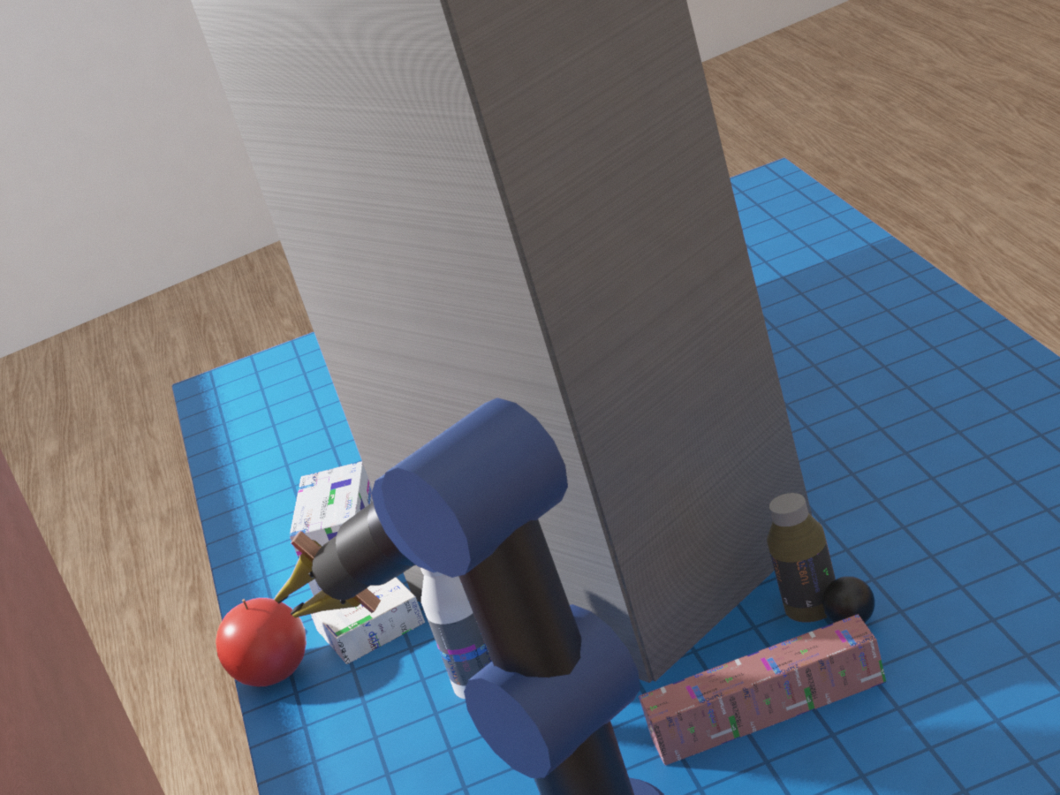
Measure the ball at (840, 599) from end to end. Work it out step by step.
Actual size ≈ 4.1 cm
Edges: (822, 600), (873, 598)
Apparent size = sqrt((873 - 822)^2 + (600 - 598)^2) = 51 px
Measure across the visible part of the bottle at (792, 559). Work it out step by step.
Actual size ≈ 4.7 cm
Edges: (773, 564), (828, 550)
Apparent size = sqrt((828 - 773)^2 + (564 - 550)^2) = 57 px
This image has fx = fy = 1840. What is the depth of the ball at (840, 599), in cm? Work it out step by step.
Depth = focal length * actual size / apparent size = 1840 * 4.1 / 51 = 147.9 cm
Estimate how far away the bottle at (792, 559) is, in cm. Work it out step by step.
Depth = focal length * actual size / apparent size = 1840 * 4.7 / 57 = 151.7 cm
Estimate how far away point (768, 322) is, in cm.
204.3
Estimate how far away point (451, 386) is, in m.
1.508
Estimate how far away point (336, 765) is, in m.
1.555
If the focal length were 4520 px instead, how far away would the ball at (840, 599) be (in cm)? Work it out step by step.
Depth = focal length * actual size / apparent size = 4520 * 4.1 / 51 = 363.4 cm
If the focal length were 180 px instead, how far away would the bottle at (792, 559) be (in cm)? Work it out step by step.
Depth = focal length * actual size / apparent size = 180 * 4.7 / 57 = 14.8 cm
